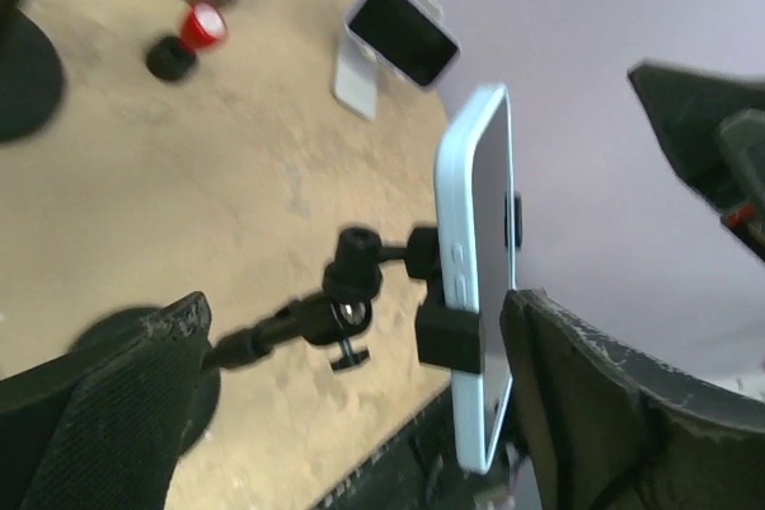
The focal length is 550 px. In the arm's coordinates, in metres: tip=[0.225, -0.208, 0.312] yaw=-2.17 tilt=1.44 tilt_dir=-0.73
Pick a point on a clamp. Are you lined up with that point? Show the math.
Clamp: at (445, 335)
Where the gripper would land, going straight down: (30, 431)
Error right in the image ≈ 0.045 m
Error up in the image ≈ 0.004 m
Image right, in the arm's axes = (cos(yaw), sin(yaw)) = (cos(-2.17), sin(-2.17)) = (-0.564, -0.826)
Image up, in the arm's axes = (-sin(yaw), cos(yaw)) = (0.826, -0.564)
Move = error right × image right + error up × image up = 0.045 × (-0.564, -0.826) + 0.004 × (0.826, -0.564) = (-0.022, -0.039) m
Target = tip + move = (0.225, -0.208) + (-0.022, -0.039) = (0.203, -0.247) m
Distance to move = √((-0.022)² + (-0.039)²) = 0.045 m
Lined up (within 0.02 m)? 0.045 ≥ 0.02, so no
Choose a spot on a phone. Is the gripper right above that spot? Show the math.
Phone: at (480, 281)
Where the gripper would land, going straight down: (30, 431)
Error right in the image ≈ 0.049 m
Error up in the image ≈ 0.020 m
Image right, in the arm's axes = (cos(yaw), sin(yaw)) = (cos(-2.17), sin(-2.17)) = (-0.564, -0.826)
Image up, in the arm's axes = (-sin(yaw), cos(yaw)) = (0.826, -0.564)
Move = error right × image right + error up × image up = 0.049 × (-0.564, -0.826) + 0.020 × (0.826, -0.564) = (-0.011, -0.052) m
Target = tip + move = (0.225, -0.208) + (-0.011, -0.052) = (0.214, -0.260) m
Distance to move = √((-0.011)² + (-0.052)²) = 0.053 m
Lined up (within 0.02 m)? 0.053 ≥ 0.02, so no
